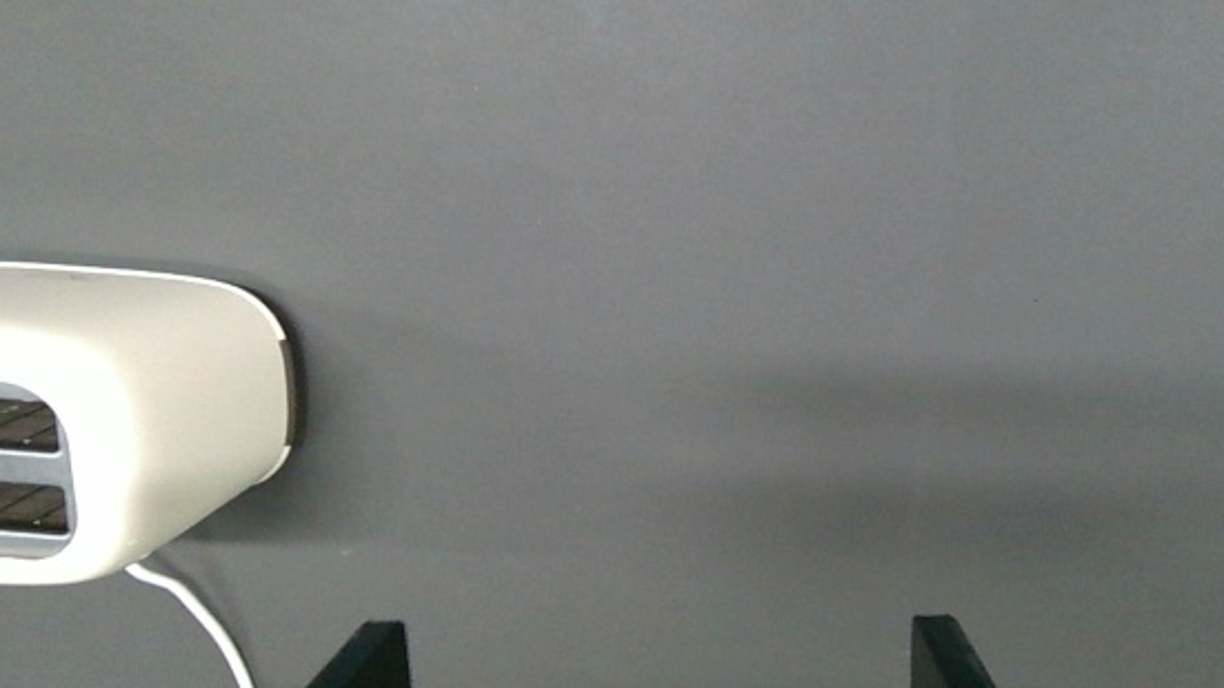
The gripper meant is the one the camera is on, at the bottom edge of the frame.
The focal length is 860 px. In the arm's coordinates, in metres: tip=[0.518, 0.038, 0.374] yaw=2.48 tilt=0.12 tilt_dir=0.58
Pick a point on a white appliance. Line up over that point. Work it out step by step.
White appliance: pixel (134, 407)
Where the gripper would land: (724, 327)
Error right in the image ~ -0.276 m
Error up in the image ~ -0.010 m
Image right, in the arm's axes = (cos(yaw), sin(yaw)) = (cos(2.48), sin(2.48)) = (-0.789, 0.614)
Image up, in the arm's axes = (-sin(yaw), cos(yaw)) = (-0.614, -0.789)
Move = error right * image right + error up * image up = -0.276 * (-0.789, 0.614) + (-0.010) * (-0.614, -0.789) = (0.224, -0.162) m
Goal = tip + move = (0.518, 0.038) + (0.224, -0.162) = (0.742, -0.124) m
Length of the move = sqrt(0.224**2 + (-0.162)**2) = 0.276 m
Lined up before moving (within 0.02 m)? 0.276 >= 0.02, so no
